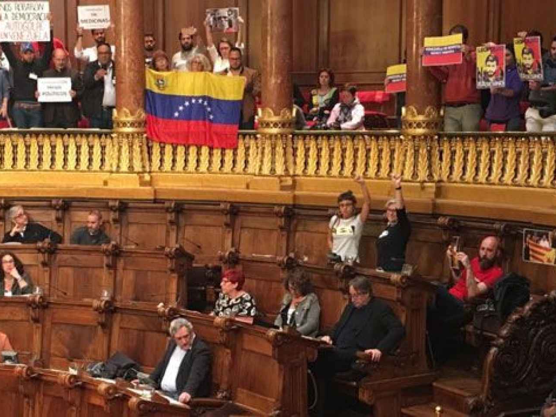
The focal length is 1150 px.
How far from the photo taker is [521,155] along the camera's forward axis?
30.4 ft

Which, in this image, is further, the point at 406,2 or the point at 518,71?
the point at 406,2

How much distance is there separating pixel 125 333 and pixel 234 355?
130cm

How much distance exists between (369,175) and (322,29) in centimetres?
412

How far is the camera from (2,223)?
39.4 feet

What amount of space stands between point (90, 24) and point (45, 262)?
2.91m

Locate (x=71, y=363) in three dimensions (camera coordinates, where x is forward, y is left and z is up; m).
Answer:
(8.73, 1.58, -1.19)

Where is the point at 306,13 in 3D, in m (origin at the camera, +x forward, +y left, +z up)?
(14.65, -0.36, 2.49)

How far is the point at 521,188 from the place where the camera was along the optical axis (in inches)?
363

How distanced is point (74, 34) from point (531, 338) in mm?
9578

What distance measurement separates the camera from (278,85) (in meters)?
11.6

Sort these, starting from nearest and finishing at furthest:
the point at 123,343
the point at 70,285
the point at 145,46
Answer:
the point at 123,343, the point at 70,285, the point at 145,46

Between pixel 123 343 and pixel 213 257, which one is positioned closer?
pixel 123 343

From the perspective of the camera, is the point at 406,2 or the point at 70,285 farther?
the point at 406,2

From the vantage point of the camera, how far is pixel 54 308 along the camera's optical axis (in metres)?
9.00

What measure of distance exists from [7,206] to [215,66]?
2673 mm

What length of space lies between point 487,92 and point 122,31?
3.90 m

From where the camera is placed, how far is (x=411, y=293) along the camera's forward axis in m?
7.86

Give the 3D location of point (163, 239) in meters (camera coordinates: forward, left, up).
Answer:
(11.69, 1.17, -0.31)

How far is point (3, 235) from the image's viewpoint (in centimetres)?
1200

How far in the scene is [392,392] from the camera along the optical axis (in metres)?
7.80

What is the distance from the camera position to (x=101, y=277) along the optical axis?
10.2 meters

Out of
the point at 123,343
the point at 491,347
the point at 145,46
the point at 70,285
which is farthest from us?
the point at 145,46
